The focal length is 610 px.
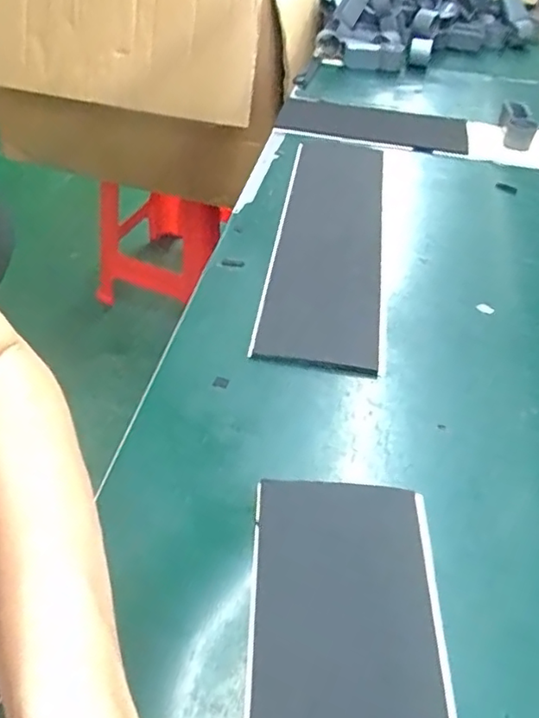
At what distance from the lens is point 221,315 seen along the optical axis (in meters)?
0.538

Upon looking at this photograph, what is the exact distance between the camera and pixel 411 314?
557mm

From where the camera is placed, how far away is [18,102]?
1.173 metres

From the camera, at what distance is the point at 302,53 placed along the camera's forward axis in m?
1.088

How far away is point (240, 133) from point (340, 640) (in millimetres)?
908

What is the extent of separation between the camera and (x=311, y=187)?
0.714 meters

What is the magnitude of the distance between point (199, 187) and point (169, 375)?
0.751 m

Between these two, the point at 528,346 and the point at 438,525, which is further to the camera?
the point at 528,346

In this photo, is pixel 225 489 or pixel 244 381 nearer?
pixel 225 489

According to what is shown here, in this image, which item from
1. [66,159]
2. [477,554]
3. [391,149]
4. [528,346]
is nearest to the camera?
[477,554]

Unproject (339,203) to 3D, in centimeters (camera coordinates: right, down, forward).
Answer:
(7.8, -17.5, 67.2)

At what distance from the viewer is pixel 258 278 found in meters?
0.589

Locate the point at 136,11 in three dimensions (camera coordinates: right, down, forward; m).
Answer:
(-0.234, -0.609, 1.045)

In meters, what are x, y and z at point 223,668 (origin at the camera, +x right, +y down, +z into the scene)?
(-0.024, 0.164, 0.331)

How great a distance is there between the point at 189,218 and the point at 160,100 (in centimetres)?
50.3

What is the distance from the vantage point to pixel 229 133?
1.061 metres

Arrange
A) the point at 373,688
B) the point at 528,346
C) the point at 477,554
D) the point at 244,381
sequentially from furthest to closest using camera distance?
the point at 528,346
the point at 244,381
the point at 477,554
the point at 373,688

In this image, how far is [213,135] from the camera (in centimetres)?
107.0

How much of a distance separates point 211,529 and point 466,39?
108.1cm

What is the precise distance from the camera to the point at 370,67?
1.016 meters

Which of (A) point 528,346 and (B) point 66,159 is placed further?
(B) point 66,159

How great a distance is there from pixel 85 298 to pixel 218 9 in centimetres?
101.2

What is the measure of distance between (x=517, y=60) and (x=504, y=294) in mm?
747
